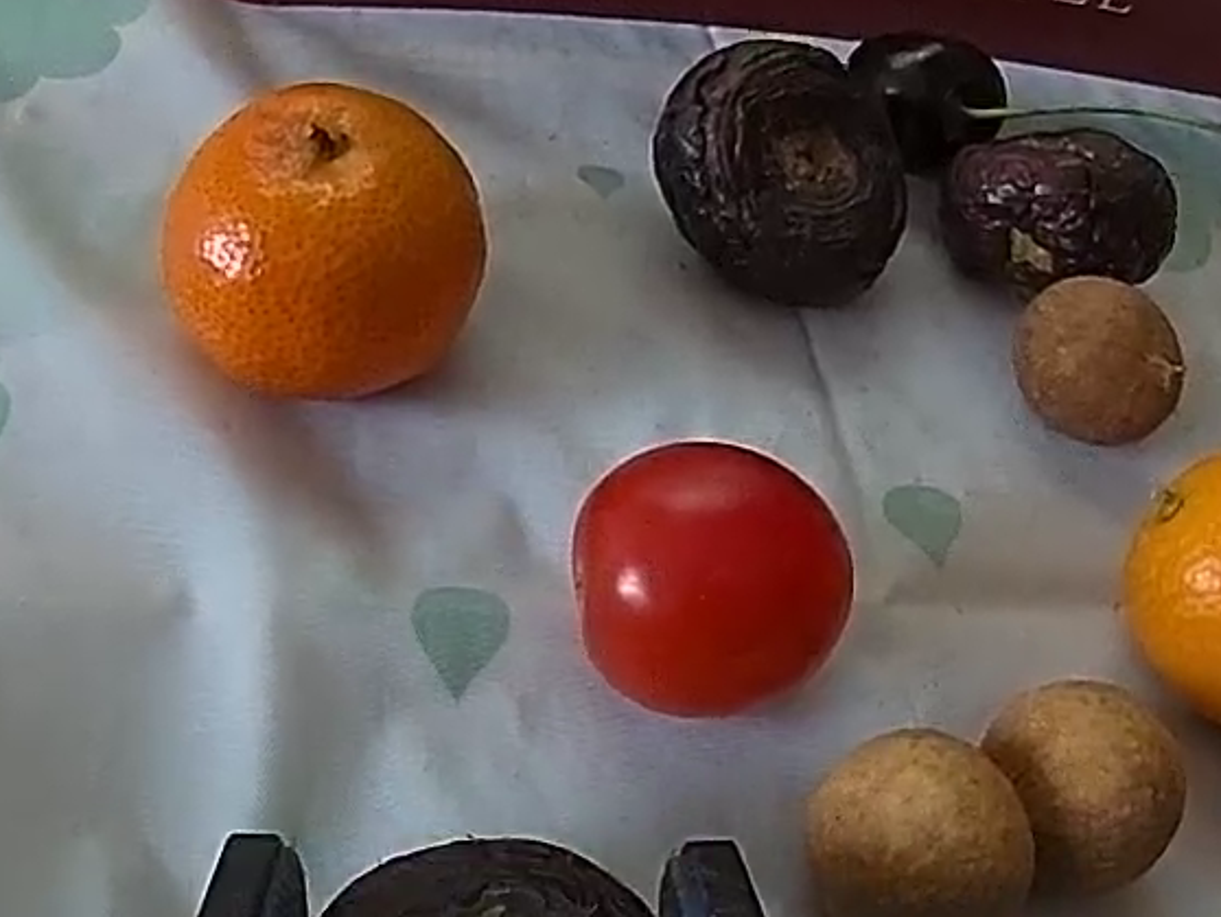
If I'm looking into the lens and want the tomato at 712,578 moved next to the mandarin at 322,239, do I move it to my left or right? Answer: Right.
If this photo were rotated 360 degrees, which side would the mandarin at 322,239 be on, left or right? Answer: Left.
